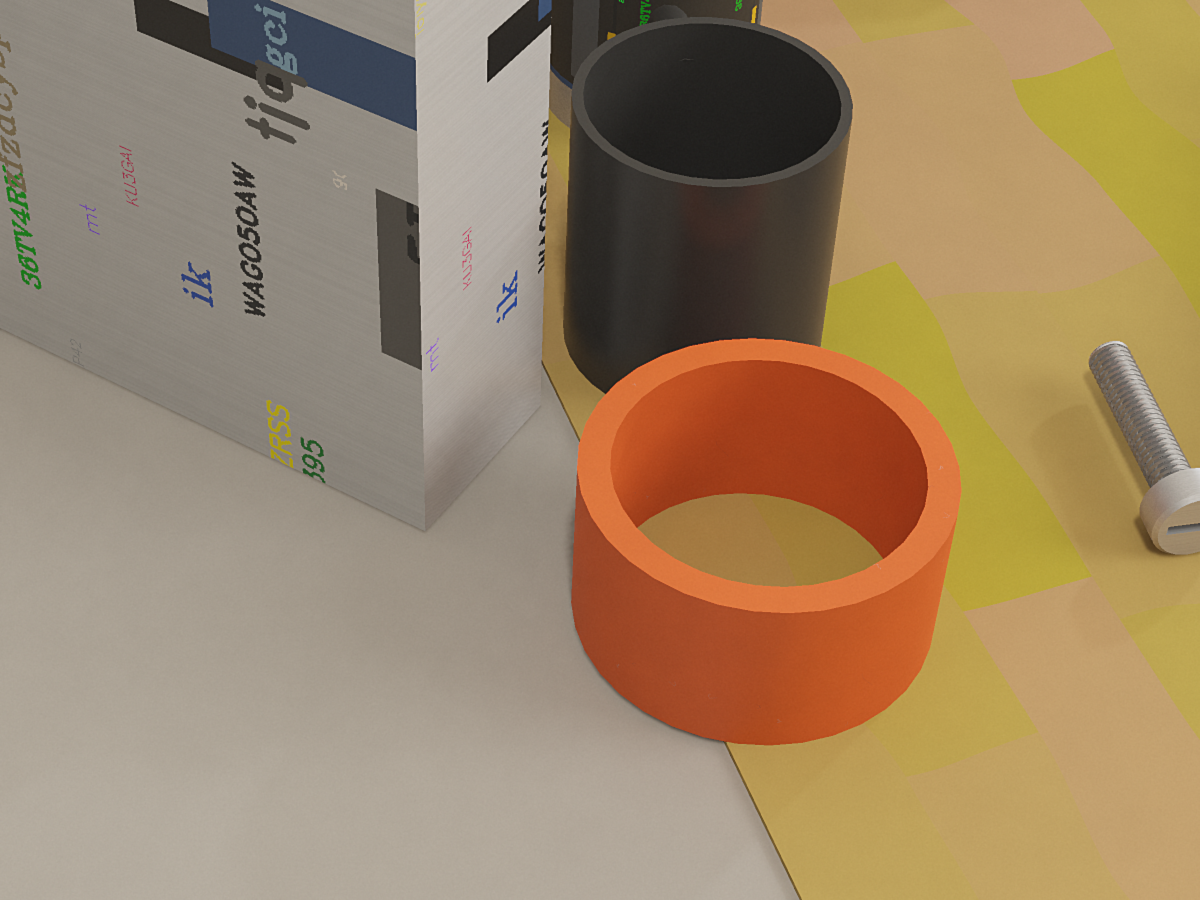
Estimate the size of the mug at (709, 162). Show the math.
Actual span ≈ 8.9 cm
Endpoints: (703, 343), (715, 18)
Span in the image = √((715 − 703)² + (343 − 18)²) = 325 px
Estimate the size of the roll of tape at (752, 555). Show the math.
Actual span ≈ 10.3 cm
Endpoints: (716, 739), (795, 342)
Span in the image = √((795 − 716)² + (739 − 342)²) = 405 px
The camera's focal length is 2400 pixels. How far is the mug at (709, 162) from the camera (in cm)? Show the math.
Depth = focal length × actual span / span in the image = 2400 × 8.9 / 325 = 65.7 cm
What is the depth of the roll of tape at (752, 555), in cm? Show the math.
Depth = focal length × actual span / span in the image = 2400 × 10.3 / 405 = 61.0 cm
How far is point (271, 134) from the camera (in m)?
0.555
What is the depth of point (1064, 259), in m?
0.705
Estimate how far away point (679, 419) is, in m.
0.605
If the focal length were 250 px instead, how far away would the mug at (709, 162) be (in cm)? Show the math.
Depth = focal length × actual span / span in the image = 250 × 8.9 / 325 = 6.8 cm
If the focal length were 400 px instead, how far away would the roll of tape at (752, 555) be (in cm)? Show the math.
Depth = focal length × actual span / span in the image = 400 × 10.3 / 405 = 10.2 cm
